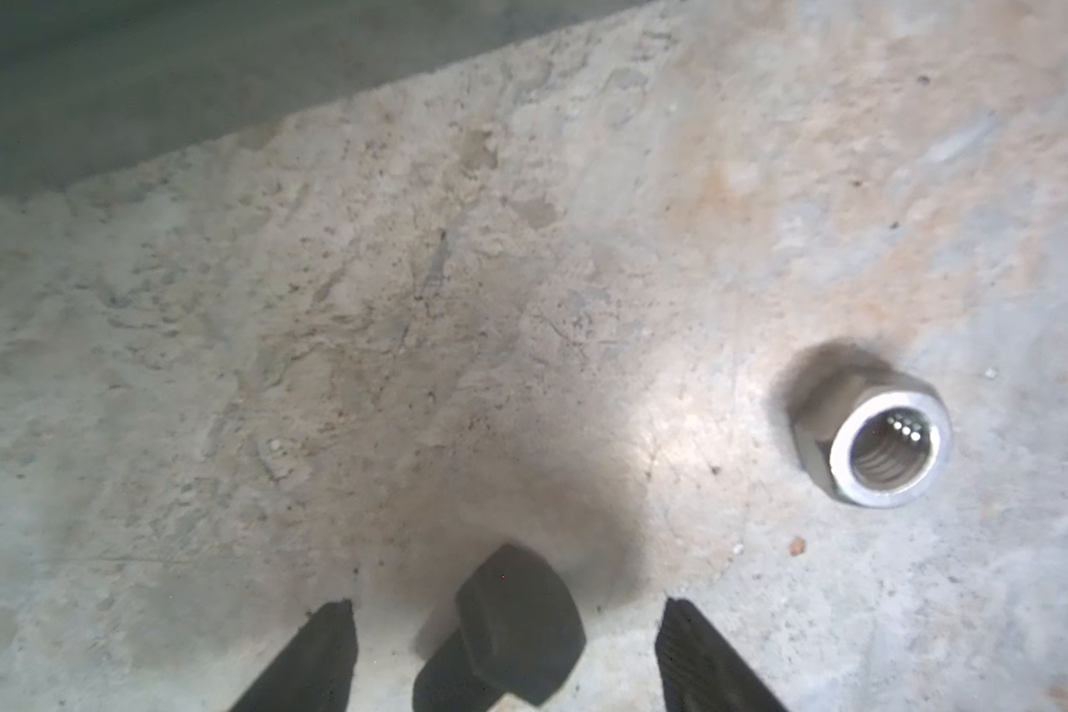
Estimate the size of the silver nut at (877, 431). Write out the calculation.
Actual span ≈ 2.5 cm
Edge pixels: (823, 487), (925, 383)
Span in pixels = √((925 − 823)² + (487 − 383)²) = 146 px
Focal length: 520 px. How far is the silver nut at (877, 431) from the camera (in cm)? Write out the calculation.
Distance from the camera = focal length × actual span ÷ span in pixels = 520 × 2.5 ÷ 146 = 8.9 cm
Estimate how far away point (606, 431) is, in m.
0.099
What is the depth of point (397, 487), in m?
0.100
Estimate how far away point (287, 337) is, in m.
0.092
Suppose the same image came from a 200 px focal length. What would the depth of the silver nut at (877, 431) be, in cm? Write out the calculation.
Distance from the camera = focal length × actual span ÷ span in pixels = 200 × 2.5 ÷ 146 = 3.4 cm
